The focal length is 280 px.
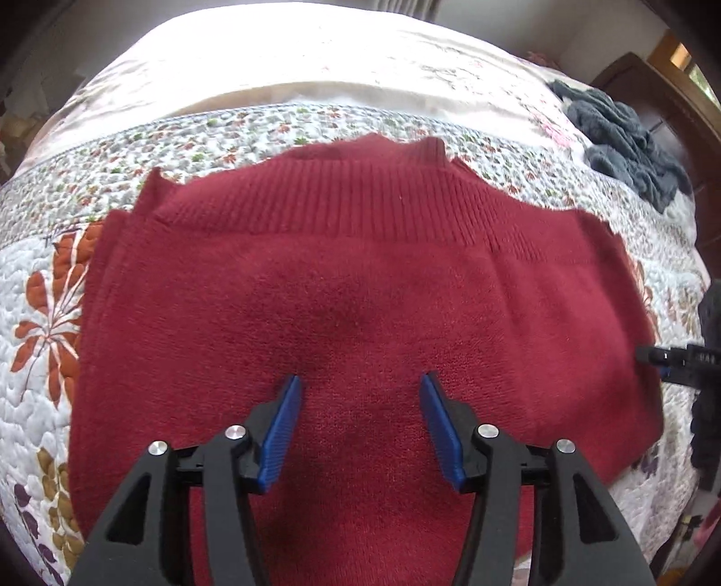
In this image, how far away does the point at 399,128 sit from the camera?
0.257 metres

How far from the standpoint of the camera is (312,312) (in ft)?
0.425

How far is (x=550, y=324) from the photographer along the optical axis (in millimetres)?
153

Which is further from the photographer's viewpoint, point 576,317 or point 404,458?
point 576,317

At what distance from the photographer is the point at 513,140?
0.981 ft

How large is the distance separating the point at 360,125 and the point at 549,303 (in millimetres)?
237

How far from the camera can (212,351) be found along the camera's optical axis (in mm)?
115

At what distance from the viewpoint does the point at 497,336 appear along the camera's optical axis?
13.9 cm

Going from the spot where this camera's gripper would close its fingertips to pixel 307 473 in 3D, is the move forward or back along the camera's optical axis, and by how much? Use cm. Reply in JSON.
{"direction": "back", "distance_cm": 2.8}

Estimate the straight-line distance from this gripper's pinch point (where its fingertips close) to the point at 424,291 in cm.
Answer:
5.6

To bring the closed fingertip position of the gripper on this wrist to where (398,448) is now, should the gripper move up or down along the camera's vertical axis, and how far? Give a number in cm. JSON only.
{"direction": "down", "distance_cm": 2.9}

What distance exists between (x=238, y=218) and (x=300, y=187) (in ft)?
0.145

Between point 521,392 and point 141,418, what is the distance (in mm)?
198

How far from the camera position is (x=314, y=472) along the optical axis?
10.3cm

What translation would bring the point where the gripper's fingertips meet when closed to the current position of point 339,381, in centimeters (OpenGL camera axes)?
(-0.9, 0.1, 1.0)

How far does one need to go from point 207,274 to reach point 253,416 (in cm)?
8.2

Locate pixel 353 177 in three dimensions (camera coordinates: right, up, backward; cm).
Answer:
(-0.5, 8.5, -17.0)

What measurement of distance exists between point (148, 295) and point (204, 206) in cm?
6.4

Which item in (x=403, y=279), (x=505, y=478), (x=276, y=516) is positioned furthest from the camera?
(x=403, y=279)

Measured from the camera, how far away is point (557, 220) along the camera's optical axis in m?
0.219

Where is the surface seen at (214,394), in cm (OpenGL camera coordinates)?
(-6.6, -4.0, -10.8)

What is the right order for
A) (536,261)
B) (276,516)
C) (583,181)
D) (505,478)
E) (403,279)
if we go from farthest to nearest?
(583,181)
(536,261)
(403,279)
(276,516)
(505,478)

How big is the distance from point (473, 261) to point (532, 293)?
50 millimetres

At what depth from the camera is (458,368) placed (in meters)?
0.129

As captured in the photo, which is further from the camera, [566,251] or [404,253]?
[566,251]

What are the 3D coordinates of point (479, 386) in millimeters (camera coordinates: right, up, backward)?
(59, -40, -126)

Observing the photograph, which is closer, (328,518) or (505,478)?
(505,478)
